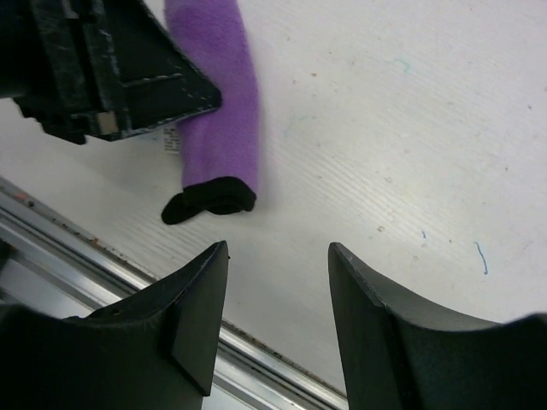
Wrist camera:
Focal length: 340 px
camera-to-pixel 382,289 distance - 9.1 cm
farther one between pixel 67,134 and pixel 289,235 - pixel 289,235
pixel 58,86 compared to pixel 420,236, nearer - pixel 58,86
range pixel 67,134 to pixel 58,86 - 3.0 cm
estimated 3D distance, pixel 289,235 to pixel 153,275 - 10.5 cm
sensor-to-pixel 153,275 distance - 24.7 cm
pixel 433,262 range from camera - 24.1 cm
